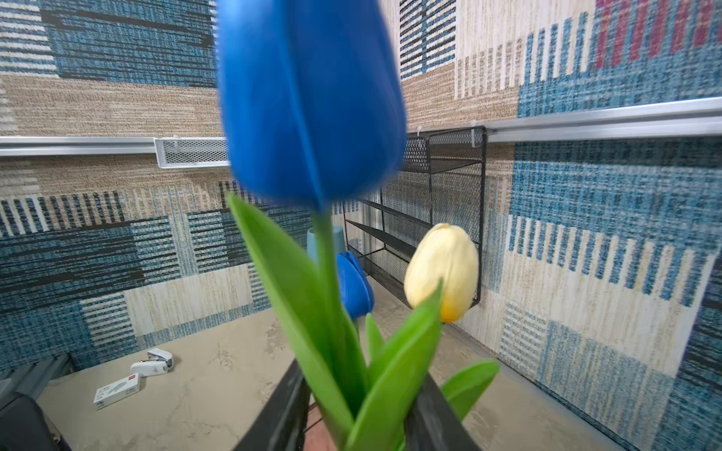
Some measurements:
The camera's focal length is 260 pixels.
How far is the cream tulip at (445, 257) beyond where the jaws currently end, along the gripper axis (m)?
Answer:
About 0.036m.
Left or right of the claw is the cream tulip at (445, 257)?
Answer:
Right.
